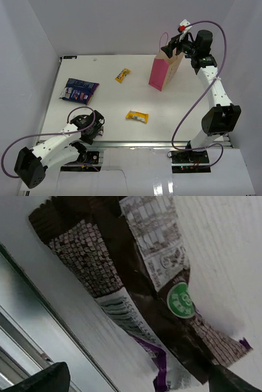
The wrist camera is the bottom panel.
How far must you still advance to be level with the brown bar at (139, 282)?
17 mm along the approach axis.
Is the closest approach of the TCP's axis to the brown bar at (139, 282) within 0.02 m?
no
